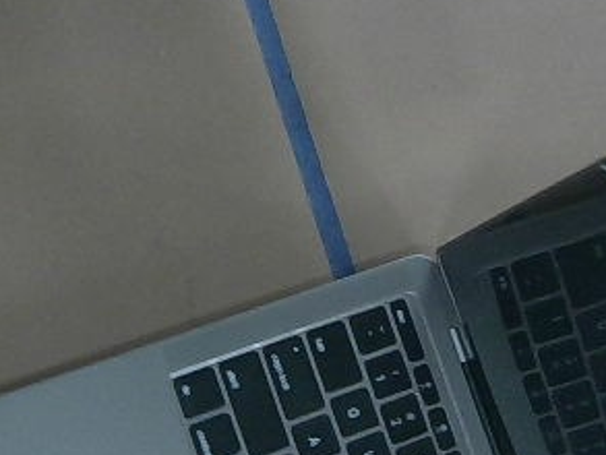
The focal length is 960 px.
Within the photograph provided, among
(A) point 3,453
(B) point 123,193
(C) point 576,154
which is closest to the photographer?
(A) point 3,453

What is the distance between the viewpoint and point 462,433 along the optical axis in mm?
398

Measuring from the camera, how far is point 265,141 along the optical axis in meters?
0.412

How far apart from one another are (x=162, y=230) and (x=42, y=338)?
6.3cm

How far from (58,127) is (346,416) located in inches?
6.51

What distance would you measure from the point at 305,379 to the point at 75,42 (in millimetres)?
167

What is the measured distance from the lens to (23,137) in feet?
1.309

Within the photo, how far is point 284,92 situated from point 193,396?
133mm

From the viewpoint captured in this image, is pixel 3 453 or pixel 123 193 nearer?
pixel 3 453

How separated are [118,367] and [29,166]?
8.8 centimetres

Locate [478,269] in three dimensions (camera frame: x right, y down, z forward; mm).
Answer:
(67, 16, 364)

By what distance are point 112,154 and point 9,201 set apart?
0.145 feet

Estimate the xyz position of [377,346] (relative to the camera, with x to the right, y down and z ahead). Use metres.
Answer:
(0.031, 0.050, 0.398)

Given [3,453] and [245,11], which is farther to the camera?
[245,11]

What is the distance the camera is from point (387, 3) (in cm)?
42.8

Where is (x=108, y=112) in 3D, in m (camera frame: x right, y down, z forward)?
(-0.079, -0.047, 0.405)

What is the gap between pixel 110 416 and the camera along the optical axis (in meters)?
0.382

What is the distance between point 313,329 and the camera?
0.396m

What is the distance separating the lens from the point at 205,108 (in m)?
0.410

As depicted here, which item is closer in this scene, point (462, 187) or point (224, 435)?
point (224, 435)

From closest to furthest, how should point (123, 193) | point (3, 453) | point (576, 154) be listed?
point (3, 453)
point (123, 193)
point (576, 154)

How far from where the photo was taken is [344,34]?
42.4cm

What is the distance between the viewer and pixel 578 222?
0.240m
